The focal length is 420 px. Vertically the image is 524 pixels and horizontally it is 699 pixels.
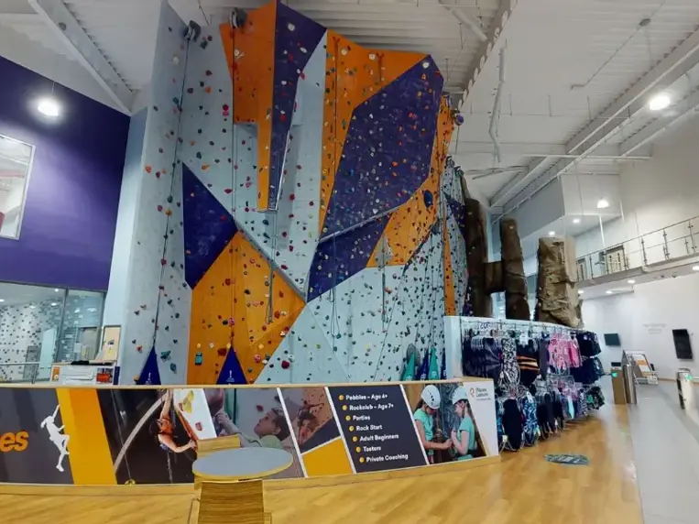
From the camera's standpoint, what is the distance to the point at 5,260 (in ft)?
21.8

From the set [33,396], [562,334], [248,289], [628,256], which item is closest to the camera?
[33,396]

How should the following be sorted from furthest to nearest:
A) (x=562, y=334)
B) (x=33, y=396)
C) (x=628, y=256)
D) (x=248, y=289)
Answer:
(x=628, y=256) → (x=562, y=334) → (x=248, y=289) → (x=33, y=396)

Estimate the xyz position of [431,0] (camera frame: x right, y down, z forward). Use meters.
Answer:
(1.24, -3.94, 6.39)

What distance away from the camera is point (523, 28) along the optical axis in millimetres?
7078

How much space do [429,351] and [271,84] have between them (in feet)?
14.7

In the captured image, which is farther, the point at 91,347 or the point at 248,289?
the point at 91,347

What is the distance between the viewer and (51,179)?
7.31 metres

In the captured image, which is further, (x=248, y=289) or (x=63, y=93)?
(x=63, y=93)

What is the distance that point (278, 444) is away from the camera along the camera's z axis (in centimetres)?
366

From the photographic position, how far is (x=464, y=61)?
7828mm

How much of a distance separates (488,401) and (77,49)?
789 centimetres

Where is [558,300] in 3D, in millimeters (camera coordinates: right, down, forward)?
(4221, 768, 8555)

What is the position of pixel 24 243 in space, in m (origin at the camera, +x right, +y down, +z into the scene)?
(-5.25, -0.30, 6.88)

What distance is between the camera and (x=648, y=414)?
719cm

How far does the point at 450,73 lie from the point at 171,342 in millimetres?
6855

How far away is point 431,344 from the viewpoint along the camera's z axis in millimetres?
6692

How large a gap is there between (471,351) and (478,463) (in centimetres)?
120

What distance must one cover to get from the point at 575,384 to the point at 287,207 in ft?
17.6

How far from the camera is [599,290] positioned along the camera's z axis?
14655 mm

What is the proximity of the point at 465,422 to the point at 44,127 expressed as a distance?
8052 millimetres

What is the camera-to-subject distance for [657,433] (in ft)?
18.7

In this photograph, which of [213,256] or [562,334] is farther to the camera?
[562,334]
